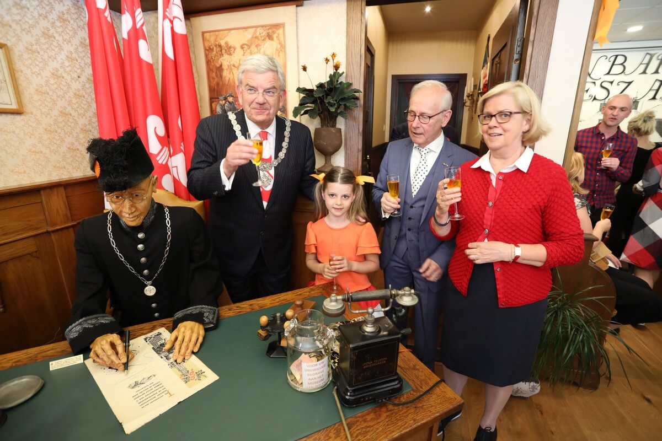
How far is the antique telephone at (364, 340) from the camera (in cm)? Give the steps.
Edge pixels: (369, 290), (369, 402)
Physical span across the view ≈ 32.9 cm
Span in pixels = 402 - 290 = 112 px
Focal length ≈ 320 px
Depth = focal length · physical span / span in pixels = 320 · 32.9 / 112 = 94.0 cm
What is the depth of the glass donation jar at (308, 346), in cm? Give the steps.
Edge pixels: (304, 310), (309, 393)
Physical span across the view ≈ 25.2 cm
Span in pixels = √((309 - 304)² + (393 - 310)²) = 83 px
Depth = focal length · physical span / span in pixels = 320 · 25.2 / 83 = 97.2 cm
